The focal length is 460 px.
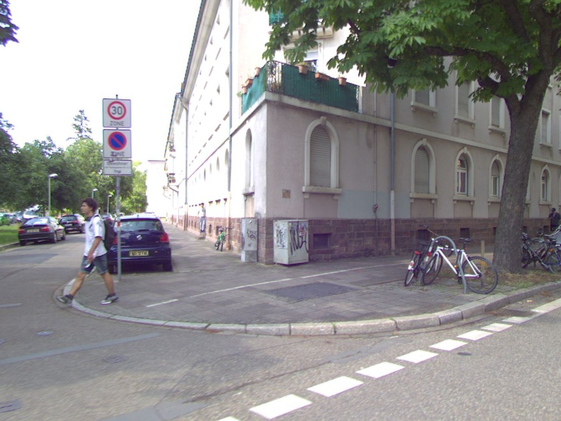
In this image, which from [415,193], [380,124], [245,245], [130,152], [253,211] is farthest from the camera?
[415,193]

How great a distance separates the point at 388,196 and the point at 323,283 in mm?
6541

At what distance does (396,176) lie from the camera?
48.9ft

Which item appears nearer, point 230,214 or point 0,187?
point 230,214

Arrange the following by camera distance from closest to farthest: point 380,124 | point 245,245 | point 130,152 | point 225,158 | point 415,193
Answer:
point 130,152 → point 245,245 → point 380,124 → point 415,193 → point 225,158

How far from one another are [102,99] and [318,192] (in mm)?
5990

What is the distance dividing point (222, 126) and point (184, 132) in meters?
18.5

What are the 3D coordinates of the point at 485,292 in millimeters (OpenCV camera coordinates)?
(3702, 1418, 8414)

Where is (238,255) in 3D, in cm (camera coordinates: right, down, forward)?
(-126, 128, 1351)

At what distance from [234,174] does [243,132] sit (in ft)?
6.34

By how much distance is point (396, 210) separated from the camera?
14679 millimetres

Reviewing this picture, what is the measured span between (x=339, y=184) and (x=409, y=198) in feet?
12.0

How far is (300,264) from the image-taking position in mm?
11135

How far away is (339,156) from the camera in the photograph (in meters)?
12.9

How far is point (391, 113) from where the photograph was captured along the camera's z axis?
14797mm

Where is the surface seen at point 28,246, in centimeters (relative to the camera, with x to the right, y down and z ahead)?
(-1165, 161, 2060)

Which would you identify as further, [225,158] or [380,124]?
[225,158]

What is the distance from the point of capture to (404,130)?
1526cm

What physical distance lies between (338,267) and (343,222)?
237 cm

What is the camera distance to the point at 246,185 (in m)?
13.7

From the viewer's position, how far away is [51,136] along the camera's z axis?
1877 inches

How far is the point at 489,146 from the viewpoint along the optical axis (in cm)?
1951

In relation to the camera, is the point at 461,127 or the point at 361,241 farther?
the point at 461,127
